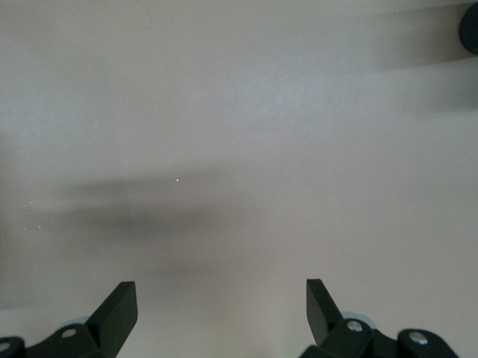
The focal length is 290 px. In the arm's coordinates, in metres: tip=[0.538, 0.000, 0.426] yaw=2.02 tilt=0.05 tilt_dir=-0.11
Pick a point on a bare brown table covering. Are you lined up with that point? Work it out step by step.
Bare brown table covering: pixel (246, 112)
Where the gripper would land: (239, 175)
Error right in the image ≈ 0.015 m
Error up in the image ≈ 0.125 m
Image right, in the arm's axes = (cos(yaw), sin(yaw)) = (cos(2.02), sin(2.02)) = (-0.434, 0.901)
Image up, in the arm's axes = (-sin(yaw), cos(yaw)) = (-0.901, -0.434)
Move = error right * image right + error up * image up = 0.015 * (-0.434, 0.901) + 0.125 * (-0.901, -0.434) = (-0.119, -0.041) m
Goal = tip + move = (0.538, 0.000) + (-0.119, -0.041) = (0.419, -0.041) m
Distance to move = sqrt((-0.119)^2 + (-0.041)^2) = 0.126 m
Lined up (within 0.02 m)? 0.126 >= 0.02, so no
